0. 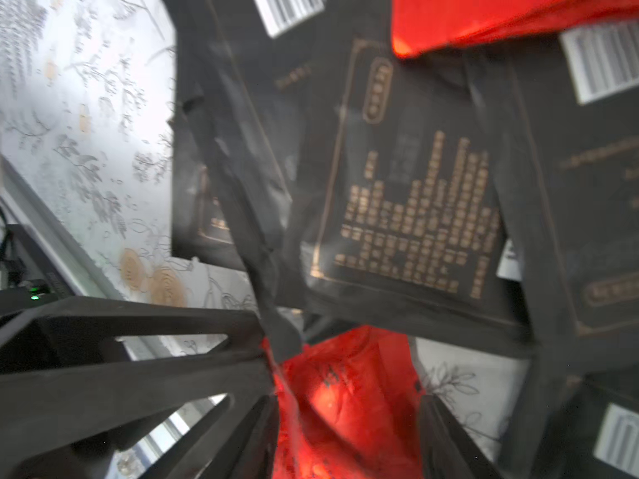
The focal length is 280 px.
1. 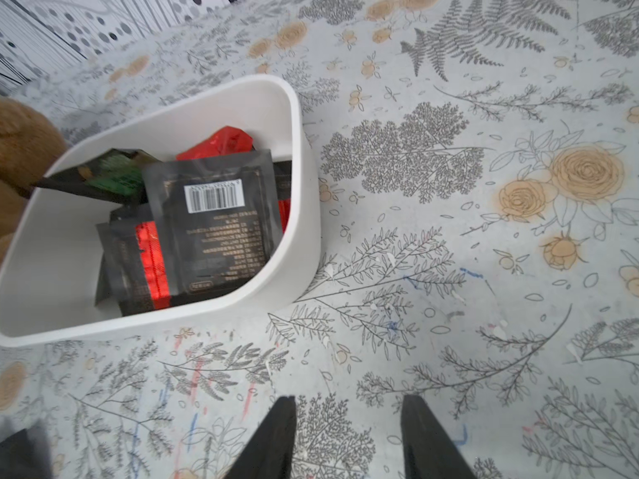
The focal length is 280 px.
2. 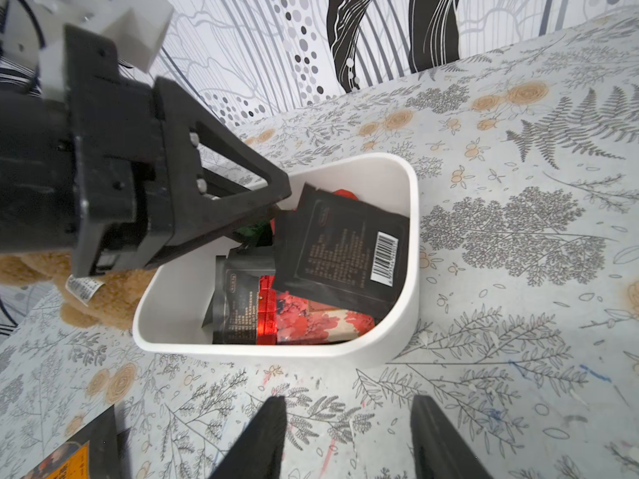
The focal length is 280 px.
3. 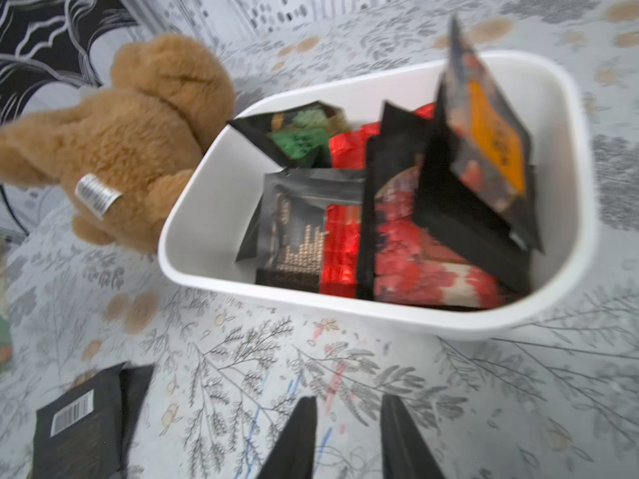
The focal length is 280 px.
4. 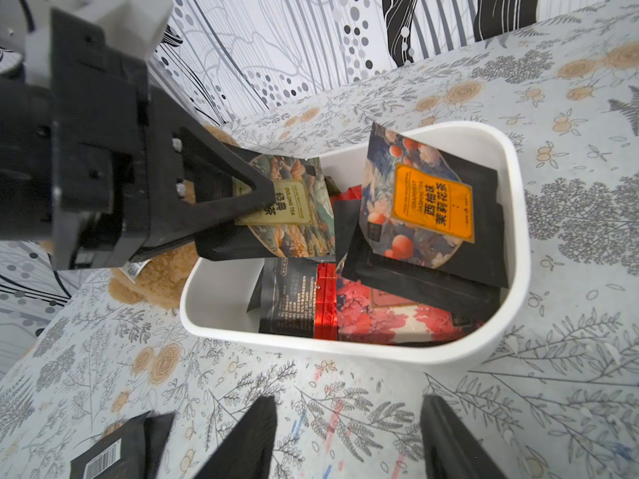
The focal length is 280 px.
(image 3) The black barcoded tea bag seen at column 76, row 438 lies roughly 238 mm from the fingertips.
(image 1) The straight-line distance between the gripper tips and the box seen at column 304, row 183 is 114 mm.
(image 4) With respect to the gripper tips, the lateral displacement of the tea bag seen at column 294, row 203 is 39 mm to the left.
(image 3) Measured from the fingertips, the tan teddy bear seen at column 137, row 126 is 271 mm away.
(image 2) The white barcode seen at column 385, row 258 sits 112 mm from the gripper's fingertips.
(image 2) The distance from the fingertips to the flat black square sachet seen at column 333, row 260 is 108 mm.
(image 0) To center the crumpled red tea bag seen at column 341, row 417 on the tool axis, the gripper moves 3 mm to the left and 10 mm down.
